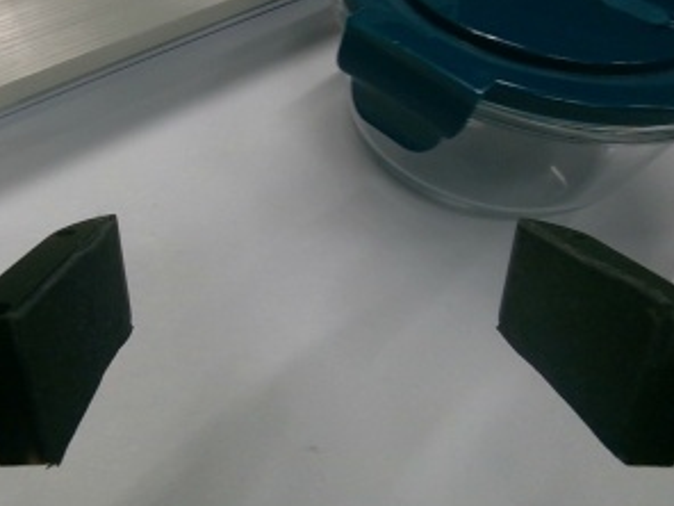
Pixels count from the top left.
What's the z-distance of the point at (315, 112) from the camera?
230 millimetres
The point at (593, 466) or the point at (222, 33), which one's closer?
the point at (593, 466)
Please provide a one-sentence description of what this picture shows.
The picture shows a clear container with a dark blue clip-on lid resting on a white surface, with two dark gripper fingers in the foreground and part of a metallic-looking object in the upper left corner.
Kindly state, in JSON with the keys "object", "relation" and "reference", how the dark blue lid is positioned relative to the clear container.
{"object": "dark blue lid", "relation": "on", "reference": "clear container"}
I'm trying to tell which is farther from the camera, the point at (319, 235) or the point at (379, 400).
the point at (319, 235)
